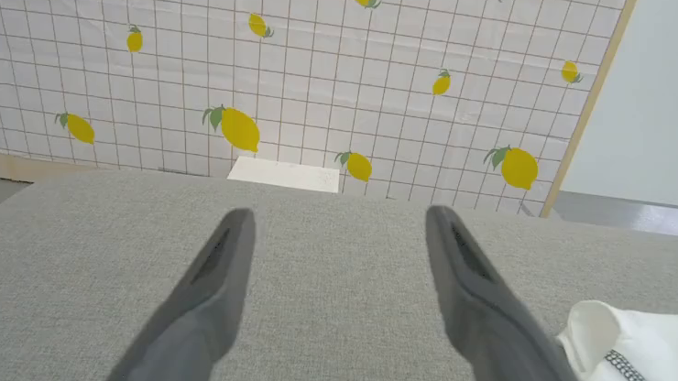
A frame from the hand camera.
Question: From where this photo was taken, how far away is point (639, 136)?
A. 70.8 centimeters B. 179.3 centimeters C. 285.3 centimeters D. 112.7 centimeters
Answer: D.

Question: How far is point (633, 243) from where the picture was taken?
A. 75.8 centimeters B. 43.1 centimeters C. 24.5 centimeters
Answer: B.

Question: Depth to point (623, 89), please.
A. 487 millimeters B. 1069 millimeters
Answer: B.

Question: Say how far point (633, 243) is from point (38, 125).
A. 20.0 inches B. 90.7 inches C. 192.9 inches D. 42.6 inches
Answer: D.

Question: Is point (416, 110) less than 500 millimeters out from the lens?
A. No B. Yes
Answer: A.

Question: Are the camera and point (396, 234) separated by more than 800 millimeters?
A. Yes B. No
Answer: B.

